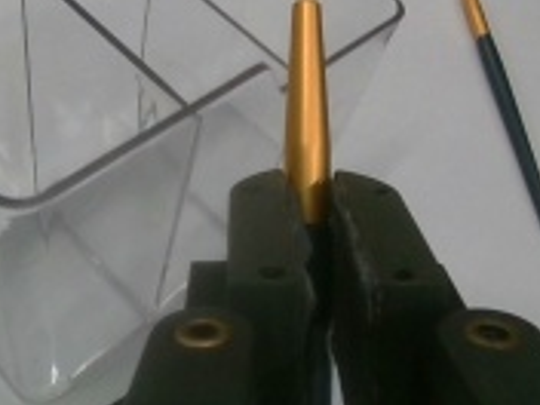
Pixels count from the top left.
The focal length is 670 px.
- the depth at the point at (102,326)? Report lengths in inches. Reply in plain English.
- Seen from the camera, the point at (102,326) lies at a depth of 6.8 inches.
- distance camera the point at (145,148)
Report lengths in inches. Reply in plain English.
- The depth at the point at (145,148) is 4.7 inches.
- How much farther into the scene does the point at (69,394) lie than the point at (32,53)? Report lengths in inches. Reply in plain English.
- The camera's distance to the point at (69,394) is greater than its distance to the point at (32,53) by 1.1 inches.
- Compute the depth of the point at (406,360) in camera coordinates. Report lengths in inches. Reply in plain English.
- The distance between the lens and the point at (406,360) is 3.1 inches.
- Give the depth of the point at (56,142) relative to the camera. Report lengths in inches. Reply in plain English.
- The estimated depth of the point at (56,142) from the camera is 6.9 inches.
- Quick one: depth of the point at (253,289)? Report lengths in inches. Reply in plain English.
- The distance from the camera to the point at (253,289) is 2.9 inches.
